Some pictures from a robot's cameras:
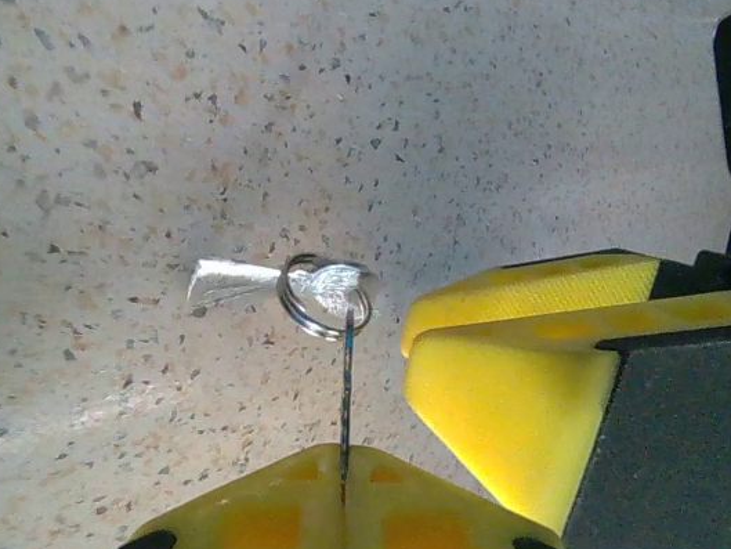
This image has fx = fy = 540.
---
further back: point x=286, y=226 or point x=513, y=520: point x=286, y=226
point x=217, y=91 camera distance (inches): 4.7
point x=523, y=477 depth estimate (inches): 3.6
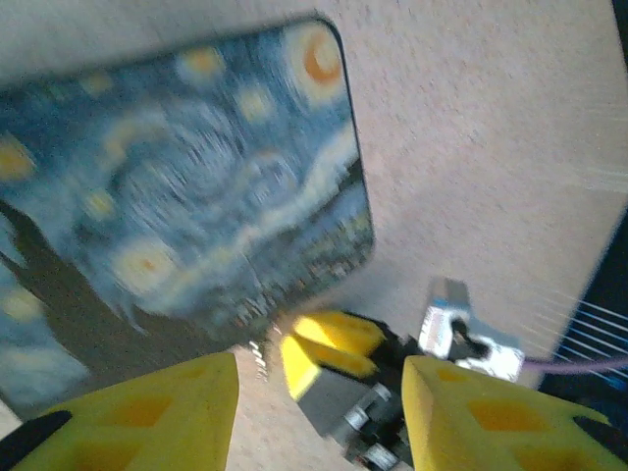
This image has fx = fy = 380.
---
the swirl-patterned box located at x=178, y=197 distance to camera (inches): 5.7
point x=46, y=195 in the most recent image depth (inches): 4.8
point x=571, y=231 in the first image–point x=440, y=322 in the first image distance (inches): 6.3
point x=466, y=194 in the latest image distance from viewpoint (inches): 15.2
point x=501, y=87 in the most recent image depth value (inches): 14.6
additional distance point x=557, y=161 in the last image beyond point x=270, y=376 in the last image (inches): 7.2
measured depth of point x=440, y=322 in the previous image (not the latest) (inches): 5.4
